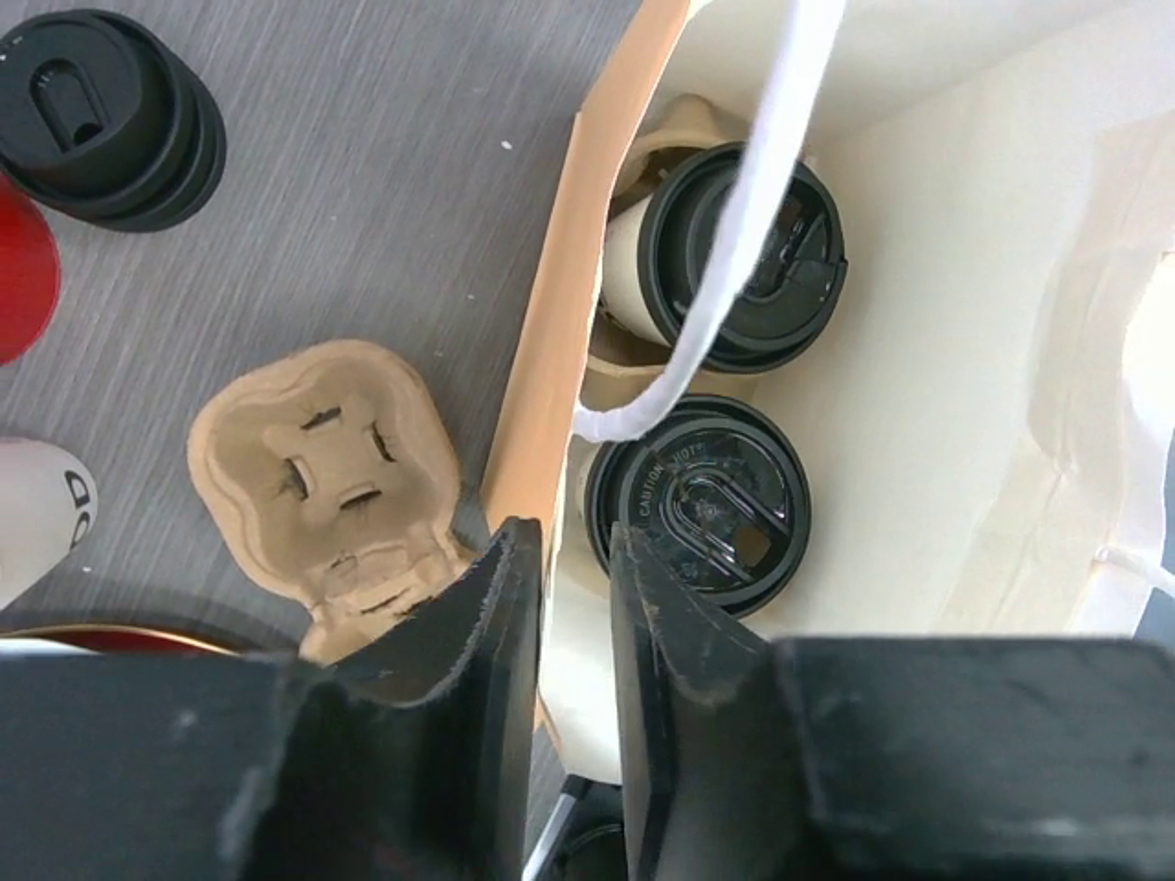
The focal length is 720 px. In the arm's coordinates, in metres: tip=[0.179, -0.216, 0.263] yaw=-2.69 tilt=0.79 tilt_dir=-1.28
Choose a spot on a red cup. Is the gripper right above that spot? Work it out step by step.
Red cup: pixel (30, 270)
Going straight down, the gripper lands at: (503, 436)
Gap right in the picture ≈ -0.213 m
Gap up in the picture ≈ 0.079 m
Picture right, in the arm's axes = (cos(yaw), sin(yaw)) = (cos(-2.69), sin(-2.69)) = (-0.900, -0.436)
Picture up, in the arm's axes = (-sin(yaw), cos(yaw)) = (0.436, -0.900)
Move = gap right * picture right + gap up * picture up = -0.213 * (-0.900, -0.436) + 0.079 * (0.436, -0.900) = (0.226, 0.022) m
Target = tip + move = (0.179, -0.216) + (0.226, 0.022) = (0.405, -0.194) m
Distance to move = sqrt(0.226^2 + 0.022^2) = 0.227 m
Lined up (within 0.02 m)? 0.227 >= 0.02, so no
